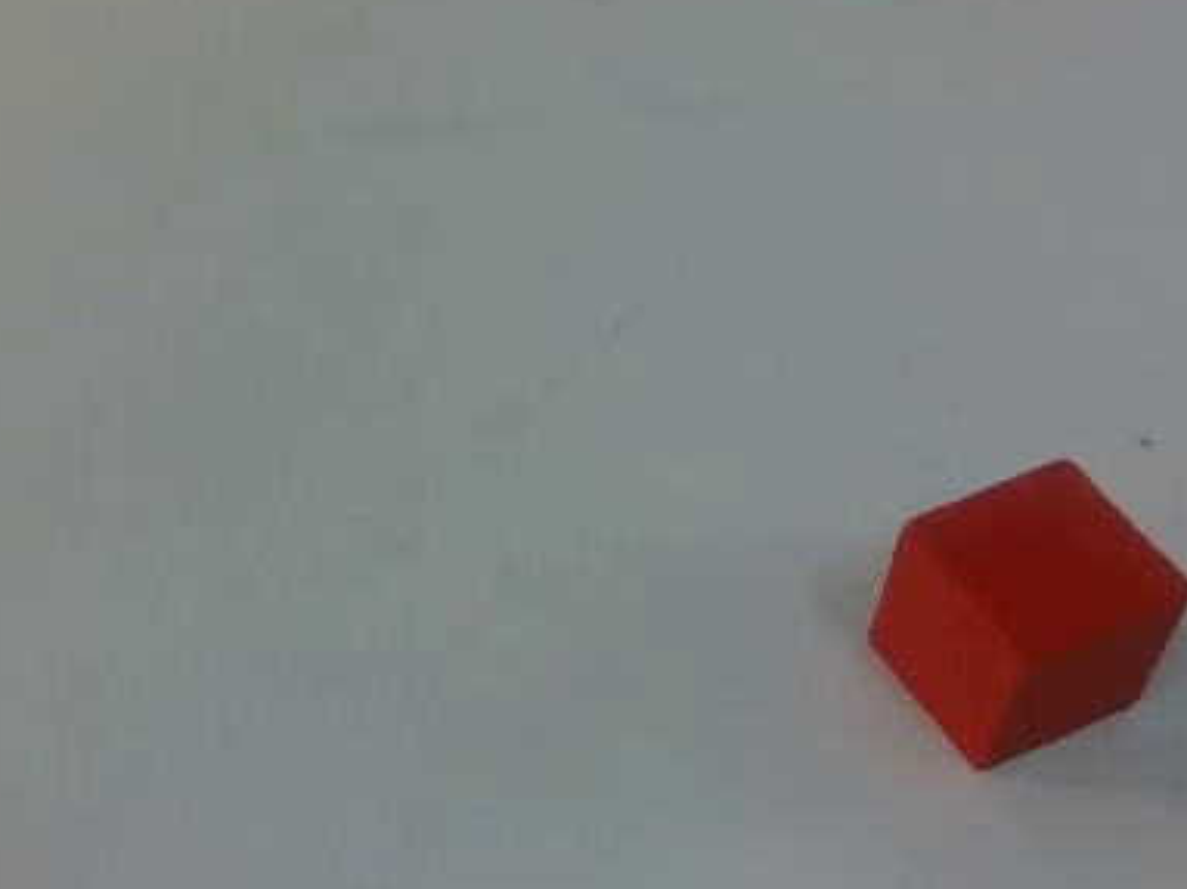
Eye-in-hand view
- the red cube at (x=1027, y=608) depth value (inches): 17.5
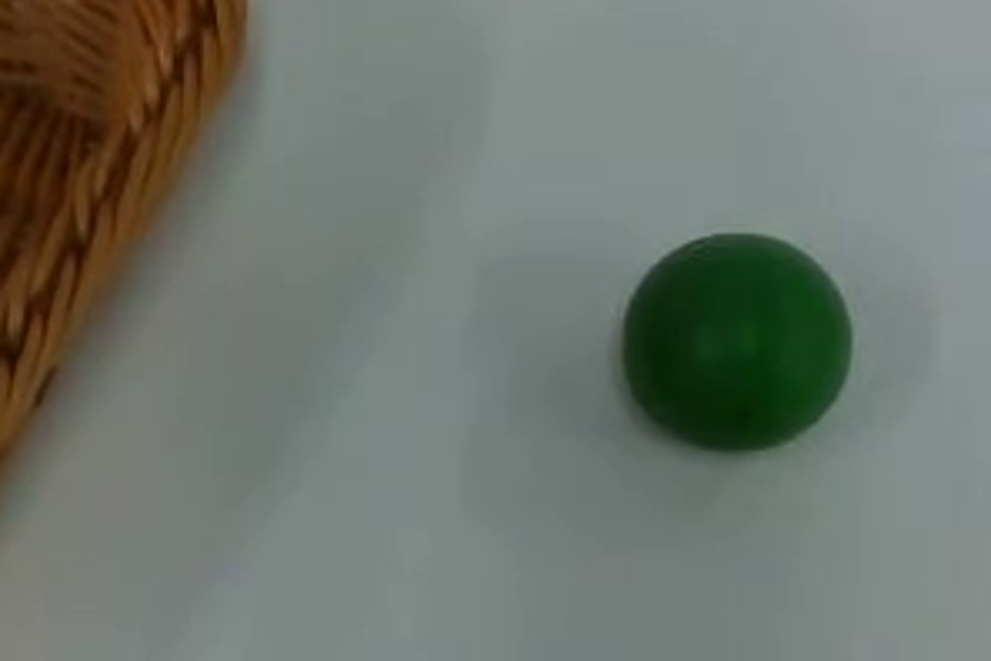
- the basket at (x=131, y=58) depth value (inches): 15.5
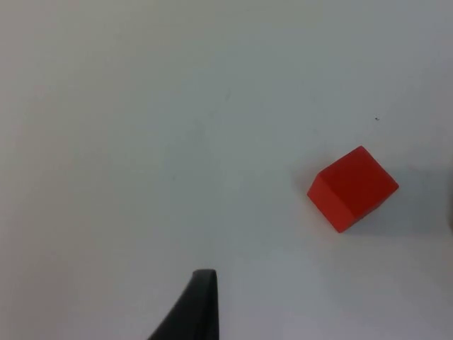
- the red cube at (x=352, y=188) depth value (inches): 14.2
